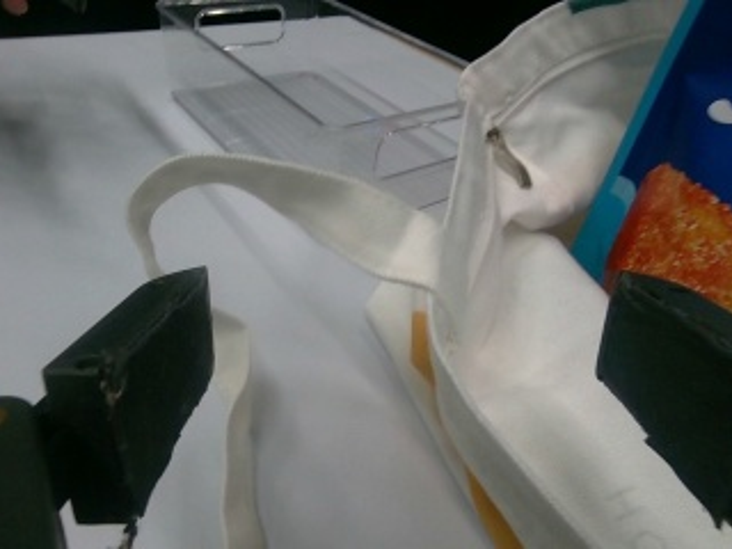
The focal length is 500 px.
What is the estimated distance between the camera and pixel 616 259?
226 mm

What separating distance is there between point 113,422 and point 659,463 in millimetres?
146

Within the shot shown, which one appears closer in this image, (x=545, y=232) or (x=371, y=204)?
(x=371, y=204)

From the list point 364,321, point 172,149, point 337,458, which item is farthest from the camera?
point 172,149

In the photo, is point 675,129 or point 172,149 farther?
point 172,149

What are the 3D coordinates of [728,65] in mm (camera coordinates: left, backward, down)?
(-128, -177, -74)

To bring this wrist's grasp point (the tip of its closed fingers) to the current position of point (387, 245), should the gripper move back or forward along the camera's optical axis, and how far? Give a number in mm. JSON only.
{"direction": "forward", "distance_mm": 32}

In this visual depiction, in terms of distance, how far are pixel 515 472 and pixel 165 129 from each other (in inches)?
15.21

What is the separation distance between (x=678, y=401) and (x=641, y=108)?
0.564 ft

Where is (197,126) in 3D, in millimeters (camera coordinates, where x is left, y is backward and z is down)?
(140, -409, -122)

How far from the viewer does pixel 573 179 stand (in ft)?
0.782

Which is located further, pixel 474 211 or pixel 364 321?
pixel 364 321

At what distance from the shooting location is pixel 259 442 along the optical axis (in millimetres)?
205

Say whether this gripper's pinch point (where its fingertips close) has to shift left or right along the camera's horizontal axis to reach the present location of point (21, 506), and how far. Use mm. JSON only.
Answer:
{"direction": "left", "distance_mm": 40}

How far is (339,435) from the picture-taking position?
21.2cm

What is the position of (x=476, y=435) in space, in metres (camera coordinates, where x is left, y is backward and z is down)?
(-0.026, -0.117, 0.038)

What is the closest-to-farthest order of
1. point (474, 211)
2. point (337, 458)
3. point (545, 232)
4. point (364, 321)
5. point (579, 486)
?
point (579, 486) < point (474, 211) < point (337, 458) < point (545, 232) < point (364, 321)

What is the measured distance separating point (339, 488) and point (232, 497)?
1.62 inches

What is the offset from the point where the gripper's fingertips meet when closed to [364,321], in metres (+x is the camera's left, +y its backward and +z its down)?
(0.007, -0.152, 0.018)

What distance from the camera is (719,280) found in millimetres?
176

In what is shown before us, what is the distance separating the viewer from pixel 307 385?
23.0 centimetres

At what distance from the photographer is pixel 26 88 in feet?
1.399

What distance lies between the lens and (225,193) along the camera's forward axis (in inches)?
13.41

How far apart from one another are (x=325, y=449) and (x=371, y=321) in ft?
0.234

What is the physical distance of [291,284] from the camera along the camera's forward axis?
0.916 ft

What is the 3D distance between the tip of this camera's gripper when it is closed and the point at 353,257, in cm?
3.7

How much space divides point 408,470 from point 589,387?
8.4cm
